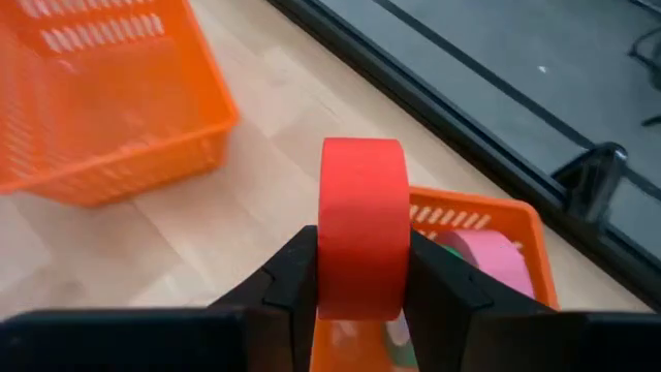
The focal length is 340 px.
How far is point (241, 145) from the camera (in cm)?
23.6
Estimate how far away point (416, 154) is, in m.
0.25
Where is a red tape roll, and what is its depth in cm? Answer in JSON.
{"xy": [364, 194], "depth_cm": 9.2}
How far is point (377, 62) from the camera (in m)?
0.27
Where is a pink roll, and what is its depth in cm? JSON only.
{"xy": [488, 249], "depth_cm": 15.9}
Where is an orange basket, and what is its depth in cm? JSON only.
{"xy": [118, 112], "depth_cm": 23.2}
